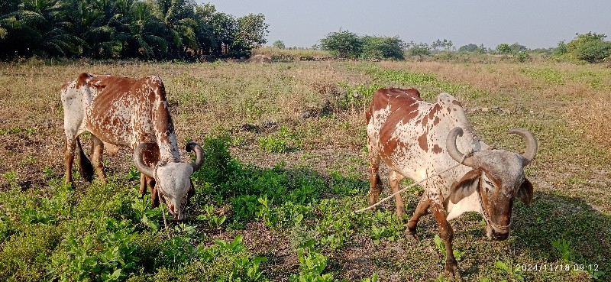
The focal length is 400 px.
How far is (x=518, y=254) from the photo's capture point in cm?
500

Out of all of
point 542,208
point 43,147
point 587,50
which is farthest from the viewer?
point 587,50

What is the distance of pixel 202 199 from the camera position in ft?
20.1

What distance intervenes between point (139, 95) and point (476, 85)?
18.0 m

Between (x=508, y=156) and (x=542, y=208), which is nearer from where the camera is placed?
(x=508, y=156)

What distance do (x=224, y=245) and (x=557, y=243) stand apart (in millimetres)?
4074

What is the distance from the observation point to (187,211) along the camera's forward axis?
229 inches

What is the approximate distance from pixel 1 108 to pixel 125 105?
24.8 ft

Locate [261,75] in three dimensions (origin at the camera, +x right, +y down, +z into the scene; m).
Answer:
(-2.26, -3.38, 20.38)

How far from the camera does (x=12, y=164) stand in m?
7.33

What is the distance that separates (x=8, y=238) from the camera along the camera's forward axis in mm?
4770

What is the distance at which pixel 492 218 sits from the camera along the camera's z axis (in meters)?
3.91

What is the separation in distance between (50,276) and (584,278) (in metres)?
5.73

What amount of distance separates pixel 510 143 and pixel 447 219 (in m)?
6.44

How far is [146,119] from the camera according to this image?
18.9ft

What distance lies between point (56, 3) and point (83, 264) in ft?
90.4

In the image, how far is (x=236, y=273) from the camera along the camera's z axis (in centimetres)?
409

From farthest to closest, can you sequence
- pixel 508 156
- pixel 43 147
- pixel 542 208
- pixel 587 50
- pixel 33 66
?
pixel 587 50, pixel 33 66, pixel 43 147, pixel 542 208, pixel 508 156

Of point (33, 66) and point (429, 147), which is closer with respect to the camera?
point (429, 147)

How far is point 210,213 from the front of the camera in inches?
219

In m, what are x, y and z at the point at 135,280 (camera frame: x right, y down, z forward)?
(-1.65, 1.35, 3.85)

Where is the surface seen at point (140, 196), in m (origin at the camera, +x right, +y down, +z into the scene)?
(-2.46, 0.82, 5.88)

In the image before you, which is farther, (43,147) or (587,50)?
(587,50)
